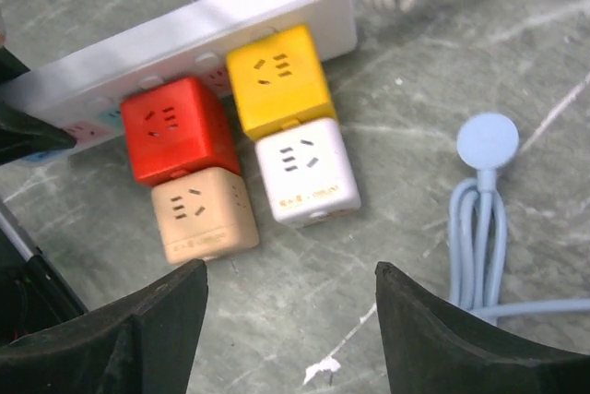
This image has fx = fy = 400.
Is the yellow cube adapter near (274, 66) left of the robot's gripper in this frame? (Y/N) Y
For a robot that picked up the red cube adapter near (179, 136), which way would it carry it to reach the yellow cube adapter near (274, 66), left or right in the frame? right
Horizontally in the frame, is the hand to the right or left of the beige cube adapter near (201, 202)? right
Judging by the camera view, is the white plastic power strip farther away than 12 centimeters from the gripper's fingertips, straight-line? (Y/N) Y
